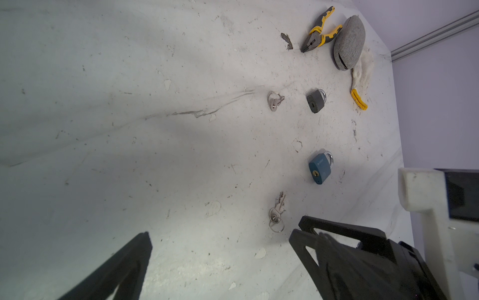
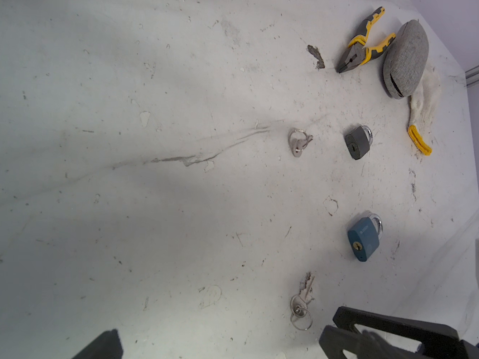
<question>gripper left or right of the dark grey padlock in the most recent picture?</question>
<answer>Left</answer>
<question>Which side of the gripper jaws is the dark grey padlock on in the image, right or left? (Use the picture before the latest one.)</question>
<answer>Right</answer>
